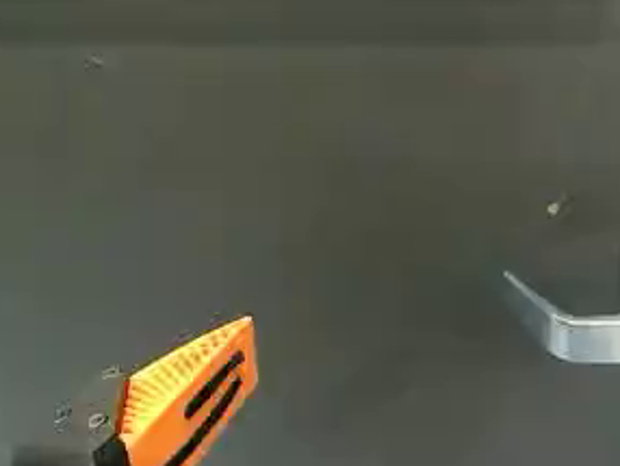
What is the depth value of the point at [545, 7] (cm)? 22.4 cm
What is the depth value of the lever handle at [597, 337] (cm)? 21.5 cm
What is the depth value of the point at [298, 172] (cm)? 28.3 cm
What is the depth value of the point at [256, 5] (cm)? 25.1 cm
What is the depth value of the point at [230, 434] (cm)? 37.1 cm
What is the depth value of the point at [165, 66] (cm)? 27.2 cm
